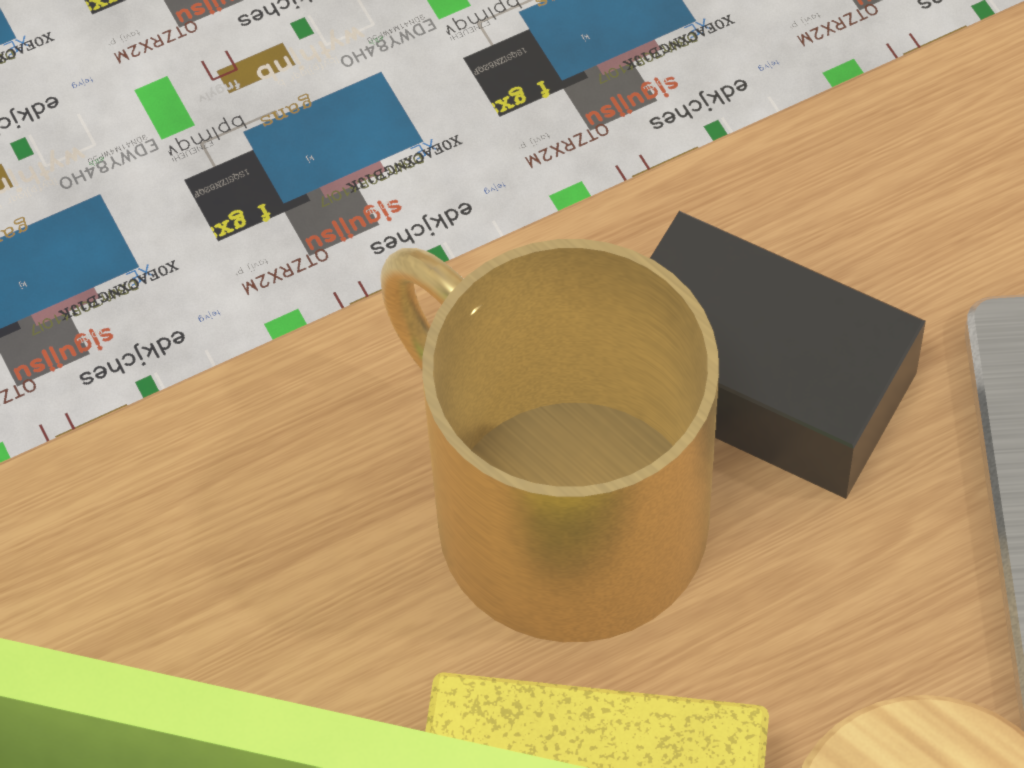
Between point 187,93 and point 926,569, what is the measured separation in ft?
3.05

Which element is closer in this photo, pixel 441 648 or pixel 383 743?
pixel 383 743

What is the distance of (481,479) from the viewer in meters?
0.84

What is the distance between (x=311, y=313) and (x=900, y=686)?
833 mm

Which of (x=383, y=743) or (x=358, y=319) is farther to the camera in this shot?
(x=358, y=319)

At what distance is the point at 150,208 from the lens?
173.6cm

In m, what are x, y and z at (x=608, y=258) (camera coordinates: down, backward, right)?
(-0.035, -0.875, 0.027)

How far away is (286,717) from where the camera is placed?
66.9cm

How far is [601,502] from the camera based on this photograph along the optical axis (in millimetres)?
839

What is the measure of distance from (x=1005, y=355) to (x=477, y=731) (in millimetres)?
210

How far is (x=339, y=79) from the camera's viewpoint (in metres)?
1.77

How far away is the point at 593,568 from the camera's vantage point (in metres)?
0.87

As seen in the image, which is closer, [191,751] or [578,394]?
[191,751]

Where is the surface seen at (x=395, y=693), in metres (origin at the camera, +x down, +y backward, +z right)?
(0.091, -0.910, -0.034)

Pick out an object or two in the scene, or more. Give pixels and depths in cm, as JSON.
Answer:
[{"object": "box", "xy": [794, 354], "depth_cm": 92.3}]

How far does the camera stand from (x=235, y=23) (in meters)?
1.80

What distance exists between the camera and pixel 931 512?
934 millimetres

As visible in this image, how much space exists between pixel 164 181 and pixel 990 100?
0.82m
